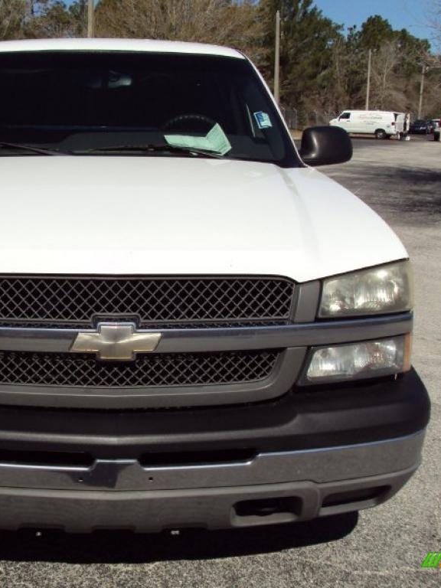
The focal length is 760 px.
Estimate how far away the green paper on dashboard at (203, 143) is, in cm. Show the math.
Edge pixels: (170, 146), (225, 133)
Actual span ≈ 26.7 cm
Apparent span = sqrt((225 - 170)^2 + (146 - 133)^2) = 57 px
Distance = focal length * actual span / apparent span = 760 * 26.7 / 57 = 356.0 cm
